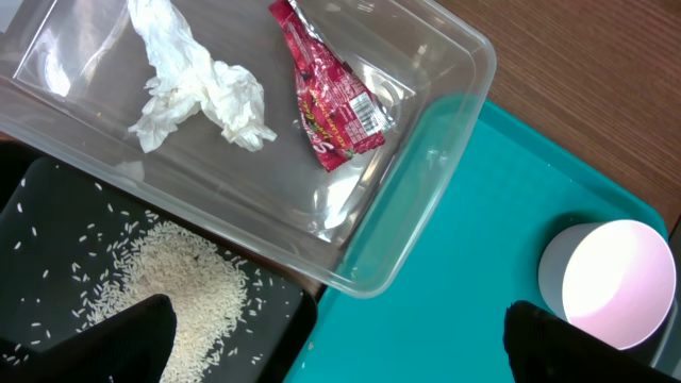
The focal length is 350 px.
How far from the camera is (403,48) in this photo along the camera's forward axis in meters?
0.301

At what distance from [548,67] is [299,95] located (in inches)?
10.04

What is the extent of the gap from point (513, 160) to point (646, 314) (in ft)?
0.625

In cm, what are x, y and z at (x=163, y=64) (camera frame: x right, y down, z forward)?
(-11.8, -8.5, 22.7)

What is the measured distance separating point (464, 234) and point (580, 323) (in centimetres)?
15.2

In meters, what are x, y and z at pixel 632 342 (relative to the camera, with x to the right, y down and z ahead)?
(0.272, 0.139, 0.319)

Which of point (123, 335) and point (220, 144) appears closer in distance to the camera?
point (123, 335)

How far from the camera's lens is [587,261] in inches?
13.77

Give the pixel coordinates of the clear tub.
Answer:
(362, 213)

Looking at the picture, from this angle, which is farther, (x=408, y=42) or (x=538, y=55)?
(x=538, y=55)

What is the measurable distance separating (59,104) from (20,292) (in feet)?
0.514

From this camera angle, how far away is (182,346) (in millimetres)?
302

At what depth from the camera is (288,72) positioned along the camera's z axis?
30.4cm

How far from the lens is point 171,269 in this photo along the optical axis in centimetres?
29.6

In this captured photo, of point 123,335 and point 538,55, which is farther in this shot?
point 538,55

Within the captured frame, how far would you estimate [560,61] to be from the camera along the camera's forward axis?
0.346m

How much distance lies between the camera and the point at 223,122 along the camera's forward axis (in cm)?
25.8

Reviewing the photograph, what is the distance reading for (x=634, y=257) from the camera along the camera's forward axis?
1.089 feet
